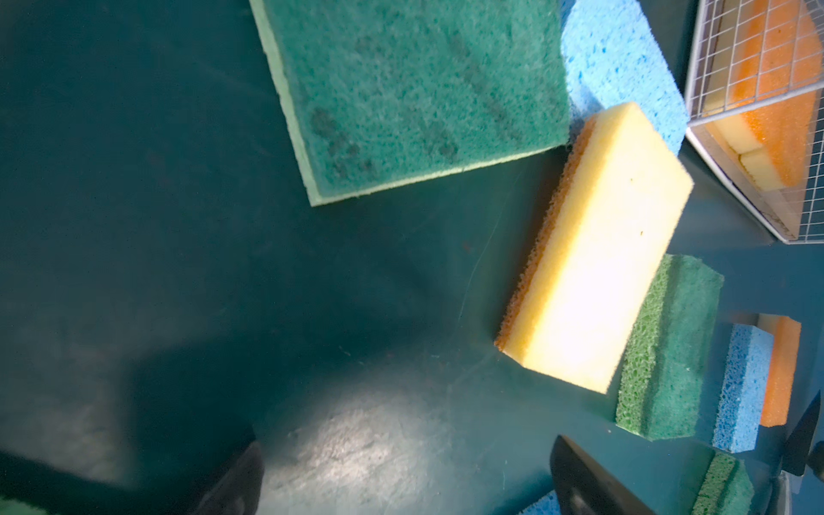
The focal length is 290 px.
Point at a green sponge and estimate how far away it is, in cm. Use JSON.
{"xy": [667, 346], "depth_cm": 17.9}
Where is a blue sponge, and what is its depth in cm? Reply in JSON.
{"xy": [745, 347], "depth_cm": 27.5}
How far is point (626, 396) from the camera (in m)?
0.19
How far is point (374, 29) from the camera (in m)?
0.08
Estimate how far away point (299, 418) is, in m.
0.10
